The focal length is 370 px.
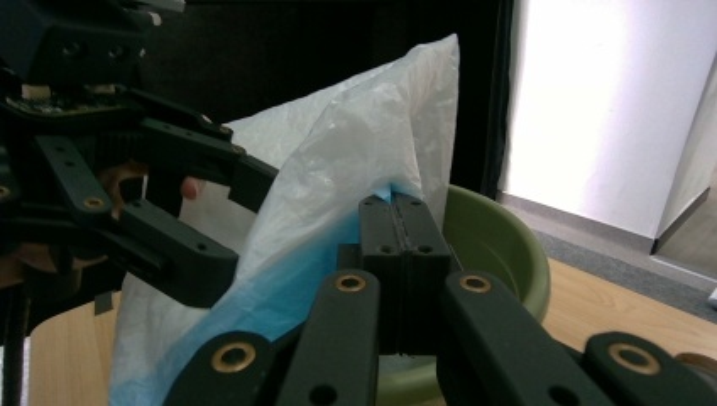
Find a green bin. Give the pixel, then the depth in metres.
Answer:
(494, 246), 0.252 metres

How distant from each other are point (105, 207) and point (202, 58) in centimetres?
115.0

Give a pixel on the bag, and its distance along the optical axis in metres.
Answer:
[339,203], 0.116 metres

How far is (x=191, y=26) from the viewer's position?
1.065 m

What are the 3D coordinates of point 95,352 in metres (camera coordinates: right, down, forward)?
(-0.299, 0.171, 0.416)

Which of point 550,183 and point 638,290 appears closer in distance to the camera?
point 638,290

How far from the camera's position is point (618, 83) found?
1.429 metres

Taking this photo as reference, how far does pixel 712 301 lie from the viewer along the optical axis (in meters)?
1.239

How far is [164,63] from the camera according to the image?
1058 mm

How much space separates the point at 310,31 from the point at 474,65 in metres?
0.630

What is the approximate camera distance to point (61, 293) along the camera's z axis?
0.613ft

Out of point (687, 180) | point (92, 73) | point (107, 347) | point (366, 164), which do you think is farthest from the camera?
point (687, 180)

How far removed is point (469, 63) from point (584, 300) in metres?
1.186

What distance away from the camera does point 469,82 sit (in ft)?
4.728

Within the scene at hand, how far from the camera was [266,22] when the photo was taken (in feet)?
3.892

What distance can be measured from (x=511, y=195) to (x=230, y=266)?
2018 mm

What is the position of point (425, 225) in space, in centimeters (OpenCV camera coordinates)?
(1.6, 0.6, 9.0)

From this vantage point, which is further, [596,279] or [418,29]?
[418,29]

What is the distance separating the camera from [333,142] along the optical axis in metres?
0.126
